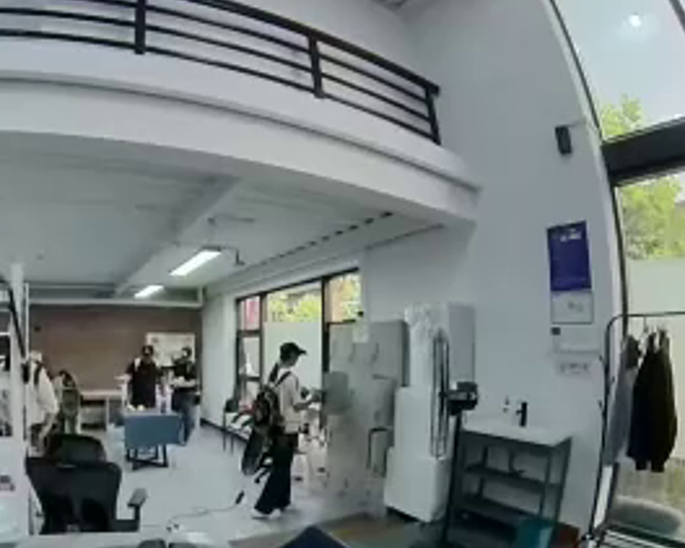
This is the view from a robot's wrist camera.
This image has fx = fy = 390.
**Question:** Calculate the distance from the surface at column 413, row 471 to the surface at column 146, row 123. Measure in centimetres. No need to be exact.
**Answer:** It's about 332 centimetres.

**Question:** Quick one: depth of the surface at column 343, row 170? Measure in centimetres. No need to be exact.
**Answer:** I'd estimate 288 centimetres.

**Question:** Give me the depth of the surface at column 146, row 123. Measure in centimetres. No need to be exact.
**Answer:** Somewhere near 197 centimetres.

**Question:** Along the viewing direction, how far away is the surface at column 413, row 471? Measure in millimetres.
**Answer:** Roughly 3310 millimetres from the viewpoint.

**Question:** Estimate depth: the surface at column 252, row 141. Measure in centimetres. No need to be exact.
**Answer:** Estimated at 242 centimetres.

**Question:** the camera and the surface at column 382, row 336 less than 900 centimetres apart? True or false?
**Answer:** true

